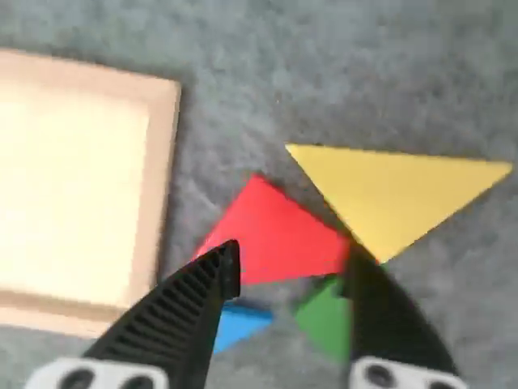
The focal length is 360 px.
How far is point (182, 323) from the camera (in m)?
0.089
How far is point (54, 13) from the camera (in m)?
0.146
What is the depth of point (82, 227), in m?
0.166
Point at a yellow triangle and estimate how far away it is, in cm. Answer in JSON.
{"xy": [389, 195], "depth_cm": 15.0}
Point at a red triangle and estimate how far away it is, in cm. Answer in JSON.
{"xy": [275, 231], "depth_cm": 16.0}
